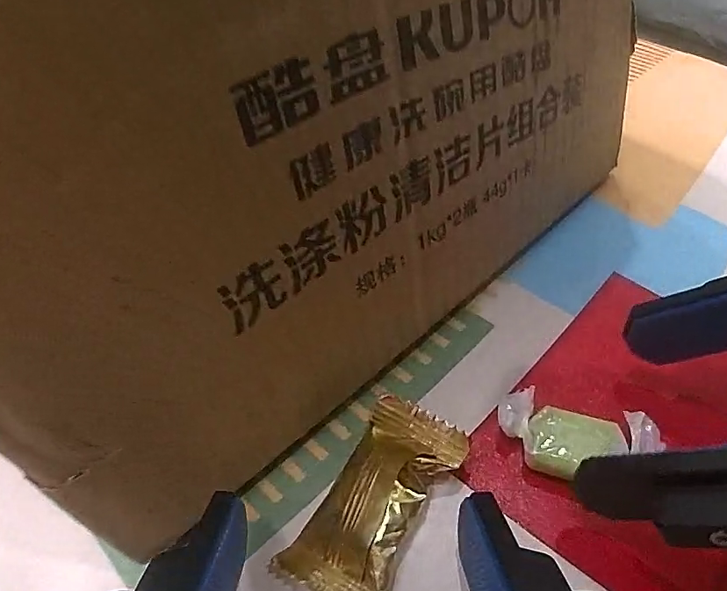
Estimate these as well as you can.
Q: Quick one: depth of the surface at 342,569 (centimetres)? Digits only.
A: 11.0
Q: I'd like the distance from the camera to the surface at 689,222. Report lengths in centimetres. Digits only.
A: 18.8
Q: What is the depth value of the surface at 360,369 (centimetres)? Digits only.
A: 14.1
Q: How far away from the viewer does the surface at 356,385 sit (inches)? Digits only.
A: 5.7
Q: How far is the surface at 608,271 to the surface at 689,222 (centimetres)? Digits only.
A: 5.3
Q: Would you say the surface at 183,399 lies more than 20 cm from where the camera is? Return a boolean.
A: False
